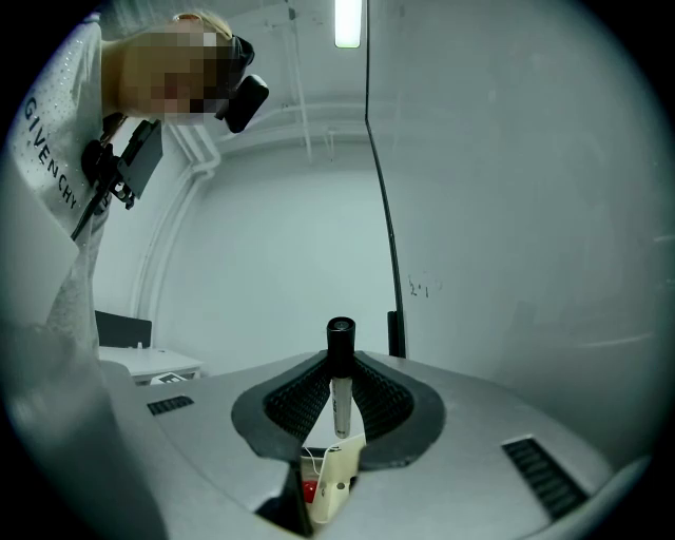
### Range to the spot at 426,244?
Roughly 0.15 metres from the viewpoint.

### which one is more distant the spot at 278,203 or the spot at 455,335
The spot at 278,203 is further away.

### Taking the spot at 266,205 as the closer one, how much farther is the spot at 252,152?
It's 0.34 metres deeper.

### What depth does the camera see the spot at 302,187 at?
1.72 metres from the camera.

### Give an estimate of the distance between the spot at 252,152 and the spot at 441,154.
Straight line: 2.92 metres.

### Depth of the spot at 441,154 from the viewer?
0.10 metres or so.

